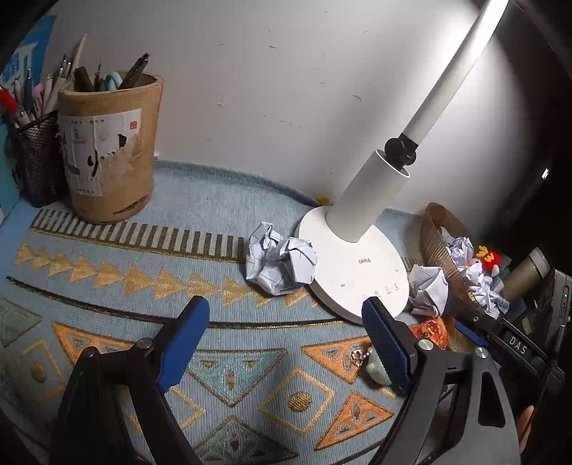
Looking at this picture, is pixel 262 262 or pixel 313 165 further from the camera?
pixel 313 165

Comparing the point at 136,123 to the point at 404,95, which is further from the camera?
the point at 404,95

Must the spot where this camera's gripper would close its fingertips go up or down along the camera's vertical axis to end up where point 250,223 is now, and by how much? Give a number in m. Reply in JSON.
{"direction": "up", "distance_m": 0.050}

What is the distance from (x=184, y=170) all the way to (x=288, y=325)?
20.2 centimetres

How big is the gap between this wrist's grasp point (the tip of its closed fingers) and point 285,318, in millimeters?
53

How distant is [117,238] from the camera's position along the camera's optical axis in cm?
15.3

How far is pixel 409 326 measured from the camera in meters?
0.217

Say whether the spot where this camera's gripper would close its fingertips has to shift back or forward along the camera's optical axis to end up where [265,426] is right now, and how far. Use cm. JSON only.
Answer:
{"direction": "back", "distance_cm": 2.2}

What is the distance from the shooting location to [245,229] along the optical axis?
8.67 inches

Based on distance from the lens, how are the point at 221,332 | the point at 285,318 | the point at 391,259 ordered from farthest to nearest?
the point at 391,259 → the point at 285,318 → the point at 221,332

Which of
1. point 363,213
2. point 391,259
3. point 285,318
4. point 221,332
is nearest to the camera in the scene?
point 221,332

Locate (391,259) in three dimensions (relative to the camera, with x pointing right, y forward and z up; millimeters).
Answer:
(140, 260, -27)

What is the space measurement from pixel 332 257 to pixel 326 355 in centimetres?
9.6

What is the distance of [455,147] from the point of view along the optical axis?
0.831ft

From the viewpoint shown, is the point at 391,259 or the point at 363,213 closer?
the point at 363,213

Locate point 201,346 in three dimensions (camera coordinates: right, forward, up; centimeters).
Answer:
(-5.8, 13.3, -7.5)

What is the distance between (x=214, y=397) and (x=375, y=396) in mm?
137

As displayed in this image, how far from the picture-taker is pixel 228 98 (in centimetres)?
18.3

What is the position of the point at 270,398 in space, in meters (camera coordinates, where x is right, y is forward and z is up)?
(-0.009, 0.125, -0.112)

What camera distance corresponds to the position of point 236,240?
0.207 metres

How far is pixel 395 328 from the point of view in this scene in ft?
0.265

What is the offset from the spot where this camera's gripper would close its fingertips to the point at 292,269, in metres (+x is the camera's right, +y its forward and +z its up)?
(0.007, 0.035, 0.011)

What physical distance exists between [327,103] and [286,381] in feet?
0.858

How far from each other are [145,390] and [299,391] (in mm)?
124

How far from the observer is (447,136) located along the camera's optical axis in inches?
9.38

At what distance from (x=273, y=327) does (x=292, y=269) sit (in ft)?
0.161

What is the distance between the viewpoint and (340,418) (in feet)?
0.414
